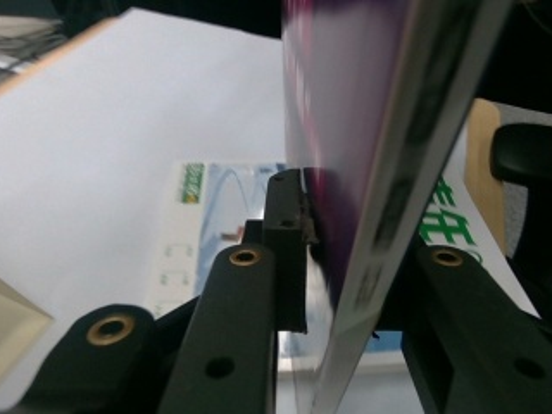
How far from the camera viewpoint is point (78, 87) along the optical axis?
0.45 metres

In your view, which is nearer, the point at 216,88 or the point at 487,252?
the point at 487,252

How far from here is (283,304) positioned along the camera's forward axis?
8.7 cm

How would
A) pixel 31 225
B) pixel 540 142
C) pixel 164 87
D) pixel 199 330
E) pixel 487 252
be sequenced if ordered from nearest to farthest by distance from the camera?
pixel 199 330, pixel 487 252, pixel 31 225, pixel 540 142, pixel 164 87

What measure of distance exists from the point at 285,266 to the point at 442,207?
268mm

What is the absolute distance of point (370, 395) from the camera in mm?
230

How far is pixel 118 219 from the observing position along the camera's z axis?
1.050 ft

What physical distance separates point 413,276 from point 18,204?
356 millimetres

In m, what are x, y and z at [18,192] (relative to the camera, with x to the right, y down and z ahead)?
(-0.225, -0.013, 0.339)

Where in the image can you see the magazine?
[366, 104]

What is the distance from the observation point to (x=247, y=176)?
1.083 feet

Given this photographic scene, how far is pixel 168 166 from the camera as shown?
14.25 inches

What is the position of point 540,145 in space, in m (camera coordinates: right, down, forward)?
(0.284, -0.066, 0.381)

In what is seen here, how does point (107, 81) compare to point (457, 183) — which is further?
point (107, 81)

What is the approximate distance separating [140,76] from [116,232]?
0.773 feet

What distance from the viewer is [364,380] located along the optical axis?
23.5 centimetres

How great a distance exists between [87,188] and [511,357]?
1.173 feet

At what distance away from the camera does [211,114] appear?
416mm
